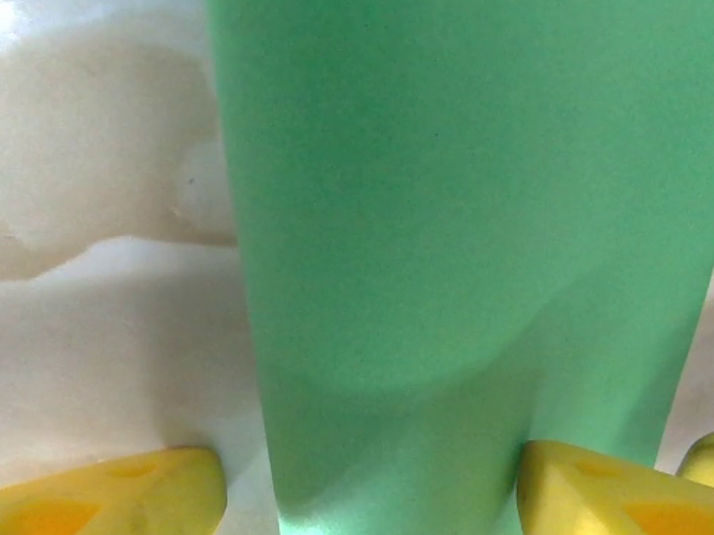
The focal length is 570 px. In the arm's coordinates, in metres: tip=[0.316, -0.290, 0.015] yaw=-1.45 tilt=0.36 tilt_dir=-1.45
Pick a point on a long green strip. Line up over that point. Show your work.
Long green strip: at (488, 110)
Going straight down, the gripper lands at: (361, 465)
Gap right in the picture ≈ 0.015 m
Gap up in the picture ≈ 0.058 m
Picture right, in the arm's axes = (cos(yaw), sin(yaw)) = (cos(-1.45), sin(-1.45)) = (0.121, -0.993)
Picture up, in the arm's axes = (-sin(yaw), cos(yaw)) = (0.993, 0.121)
Move = gap right × picture right + gap up × picture up = 0.015 × (0.121, -0.993) + 0.058 × (0.993, 0.121) = (0.059, -0.008) m
Goal = tip + move = (0.316, -0.290) + (0.059, -0.008) = (0.375, -0.298) m
Length of the move = √(0.059² + (-0.008)²) = 0.060 m
Lined up before moving (within 0.02 m)? 0.060 ≥ 0.02, so no
